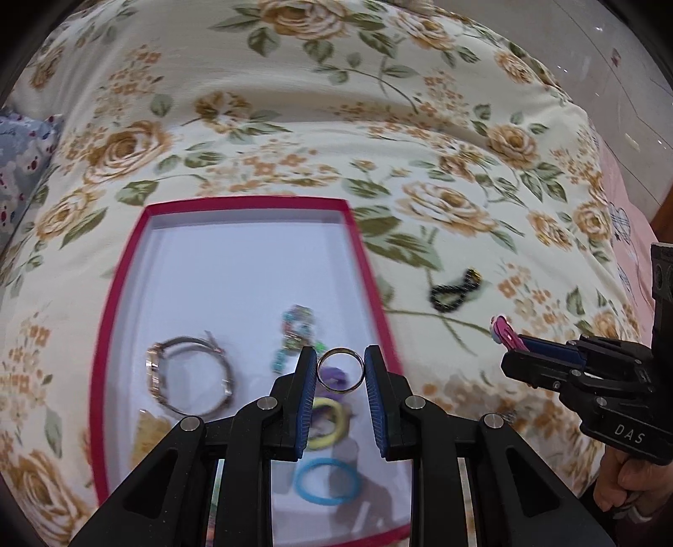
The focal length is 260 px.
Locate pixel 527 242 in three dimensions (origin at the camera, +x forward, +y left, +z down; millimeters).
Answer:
(334, -300, -74)

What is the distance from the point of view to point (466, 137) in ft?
1.564

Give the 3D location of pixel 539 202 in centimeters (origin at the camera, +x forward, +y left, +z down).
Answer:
(47.7, -49.4, -21.4)

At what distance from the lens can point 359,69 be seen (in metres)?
0.360

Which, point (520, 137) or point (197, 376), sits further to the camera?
point (520, 137)

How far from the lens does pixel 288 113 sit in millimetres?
388

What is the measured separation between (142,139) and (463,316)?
54.5cm

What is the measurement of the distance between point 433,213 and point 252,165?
0.261 m

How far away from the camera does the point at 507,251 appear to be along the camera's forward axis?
0.999 feet

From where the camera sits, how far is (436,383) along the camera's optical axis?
184 millimetres

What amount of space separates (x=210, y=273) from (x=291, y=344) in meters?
0.096

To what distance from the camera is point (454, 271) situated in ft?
0.878

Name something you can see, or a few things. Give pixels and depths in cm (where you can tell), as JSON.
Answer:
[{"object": "red-rimmed tray", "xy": [247, 202], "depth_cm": 23.3}, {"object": "watch", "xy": [189, 378], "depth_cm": 15.1}, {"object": "silver ring", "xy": [340, 372]}, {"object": "floral quilt", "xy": [294, 126], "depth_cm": 39.3}, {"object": "beaded bracelet", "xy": [294, 331]}, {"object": "black bead bracelet", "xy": [457, 291]}]

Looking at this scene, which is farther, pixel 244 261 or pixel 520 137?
pixel 520 137

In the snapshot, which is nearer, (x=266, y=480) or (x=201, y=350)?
(x=266, y=480)

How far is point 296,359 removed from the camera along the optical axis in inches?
6.94

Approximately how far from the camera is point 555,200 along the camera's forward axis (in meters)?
0.489

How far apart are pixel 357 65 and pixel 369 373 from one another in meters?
0.521
